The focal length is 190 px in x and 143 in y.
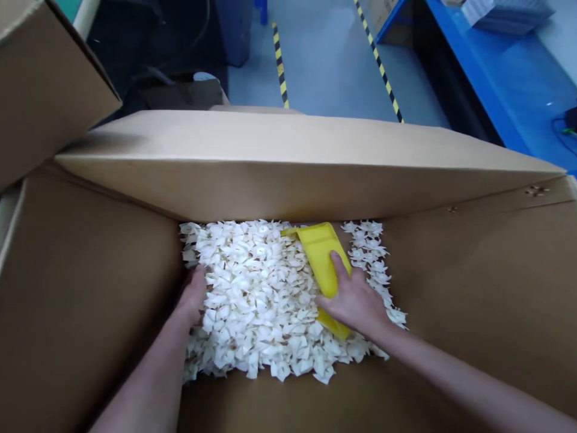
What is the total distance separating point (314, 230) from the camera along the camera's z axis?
13.43 inches

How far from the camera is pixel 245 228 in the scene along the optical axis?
40.3 centimetres

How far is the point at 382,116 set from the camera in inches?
50.69

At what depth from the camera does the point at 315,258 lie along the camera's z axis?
13.14 inches

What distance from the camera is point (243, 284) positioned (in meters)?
0.346

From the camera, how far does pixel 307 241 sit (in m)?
0.335

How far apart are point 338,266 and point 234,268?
20.6 centimetres

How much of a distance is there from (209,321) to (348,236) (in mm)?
421

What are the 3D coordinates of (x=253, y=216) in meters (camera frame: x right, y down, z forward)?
(-0.078, -0.001, 0.418)

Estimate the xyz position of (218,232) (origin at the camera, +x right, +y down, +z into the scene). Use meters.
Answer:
(-0.152, 0.045, 0.406)

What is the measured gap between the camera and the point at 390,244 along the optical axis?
1.700ft

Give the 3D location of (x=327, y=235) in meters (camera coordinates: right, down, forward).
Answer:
(0.071, 0.046, 0.348)

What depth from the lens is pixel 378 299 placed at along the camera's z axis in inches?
12.10

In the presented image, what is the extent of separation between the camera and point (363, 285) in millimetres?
319
